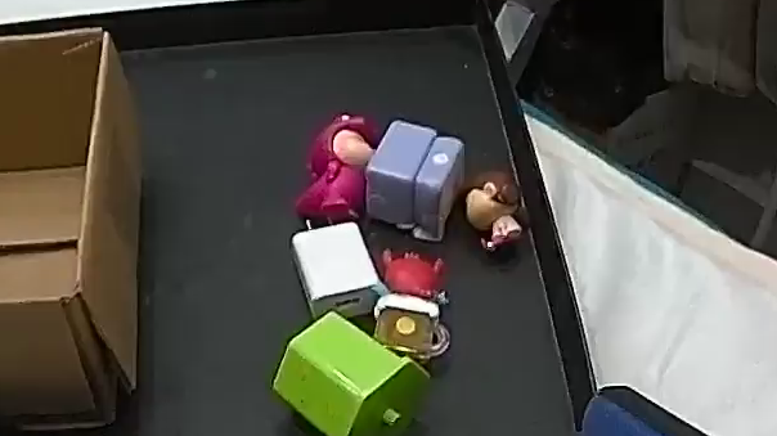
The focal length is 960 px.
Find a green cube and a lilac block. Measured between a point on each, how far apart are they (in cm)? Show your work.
Green cube: pixel (355, 389), depth: about 40.0 cm
Lilac block: pixel (398, 162), depth: about 51.1 cm
Offset in the image plane: about 10.1 cm
Depth offset = 51.1 - 40.0 = 11.1 cm
Straight-line distance = sqrt(offset in the image plane^2 + depth offset^2) = sqrt(10.1^2 + 11.1^2) = 15.0 cm
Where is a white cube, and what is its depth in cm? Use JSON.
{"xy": [333, 261], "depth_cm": 49.4}
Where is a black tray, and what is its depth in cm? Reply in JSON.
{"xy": [233, 86], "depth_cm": 63.8}
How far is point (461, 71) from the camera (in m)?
0.629
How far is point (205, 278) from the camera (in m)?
0.516
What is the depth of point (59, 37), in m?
0.515
